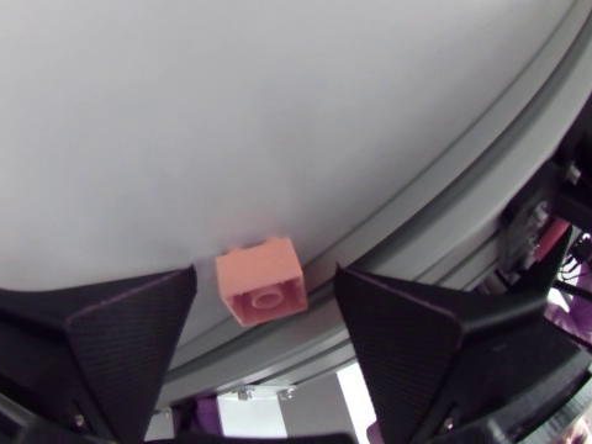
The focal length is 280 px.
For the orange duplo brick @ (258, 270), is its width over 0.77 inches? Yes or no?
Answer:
yes
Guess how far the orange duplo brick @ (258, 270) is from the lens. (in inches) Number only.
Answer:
4.0
